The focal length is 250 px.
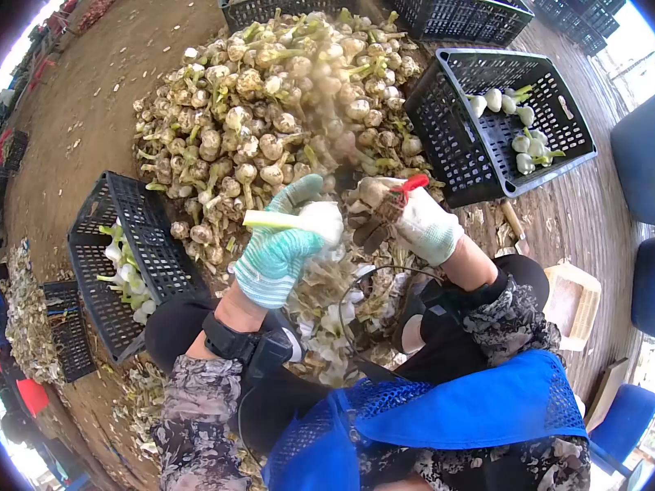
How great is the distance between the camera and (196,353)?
0.749 ft

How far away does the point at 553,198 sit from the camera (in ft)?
1.771

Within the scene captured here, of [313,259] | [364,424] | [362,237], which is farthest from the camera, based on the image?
[313,259]

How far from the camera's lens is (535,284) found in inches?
11.45

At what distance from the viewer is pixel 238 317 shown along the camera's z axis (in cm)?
23.7

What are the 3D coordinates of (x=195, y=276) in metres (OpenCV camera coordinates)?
(-0.373, 0.085, 0.639)

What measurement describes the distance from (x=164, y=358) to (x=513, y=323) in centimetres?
41.9

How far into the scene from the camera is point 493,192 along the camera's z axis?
36.2cm

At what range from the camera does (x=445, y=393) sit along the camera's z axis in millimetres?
186

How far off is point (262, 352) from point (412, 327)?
0.423 meters

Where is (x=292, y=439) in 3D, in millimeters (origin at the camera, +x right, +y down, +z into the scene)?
(-42, 219, 221)

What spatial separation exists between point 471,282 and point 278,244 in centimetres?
20.4

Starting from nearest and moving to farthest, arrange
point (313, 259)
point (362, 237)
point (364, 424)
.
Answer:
point (364, 424) → point (362, 237) → point (313, 259)

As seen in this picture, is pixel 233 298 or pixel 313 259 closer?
pixel 233 298

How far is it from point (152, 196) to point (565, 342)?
1408 millimetres

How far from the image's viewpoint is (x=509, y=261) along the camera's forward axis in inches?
12.64

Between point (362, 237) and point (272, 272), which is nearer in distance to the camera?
point (272, 272)

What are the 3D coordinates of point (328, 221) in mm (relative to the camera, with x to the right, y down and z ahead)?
(1, -24, 258)

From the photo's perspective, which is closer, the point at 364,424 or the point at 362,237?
the point at 364,424

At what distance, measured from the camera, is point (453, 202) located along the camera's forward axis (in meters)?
0.517

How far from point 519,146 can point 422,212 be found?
1.776ft

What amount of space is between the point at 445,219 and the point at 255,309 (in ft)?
0.706

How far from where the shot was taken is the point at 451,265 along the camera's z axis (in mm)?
247
